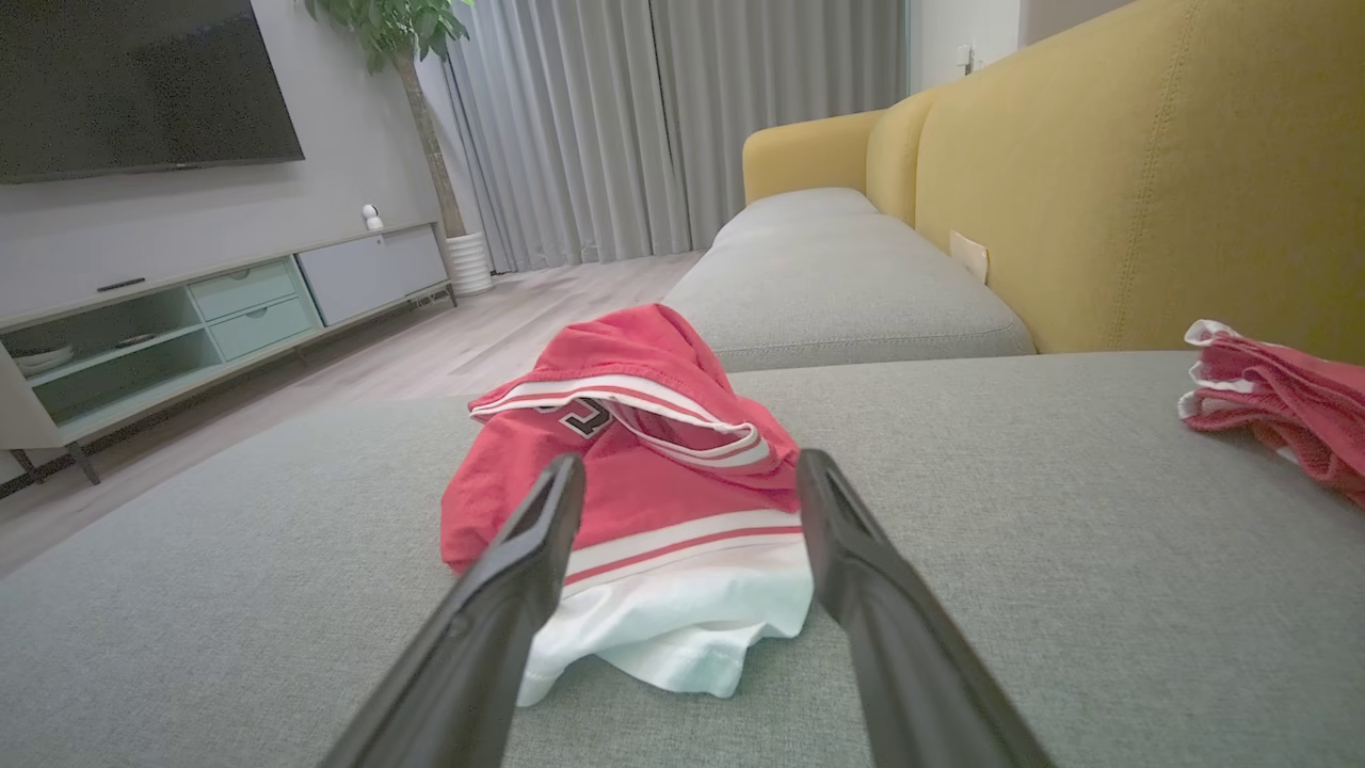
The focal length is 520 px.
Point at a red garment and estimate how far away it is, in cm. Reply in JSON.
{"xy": [627, 401], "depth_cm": 24.2}
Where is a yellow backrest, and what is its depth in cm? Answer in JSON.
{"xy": [1139, 156], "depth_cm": 48.4}
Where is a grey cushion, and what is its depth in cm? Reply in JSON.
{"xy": [817, 289], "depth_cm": 77.9}
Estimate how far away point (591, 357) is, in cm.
26.3
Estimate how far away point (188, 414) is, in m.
2.005
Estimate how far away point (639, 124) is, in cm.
358.0
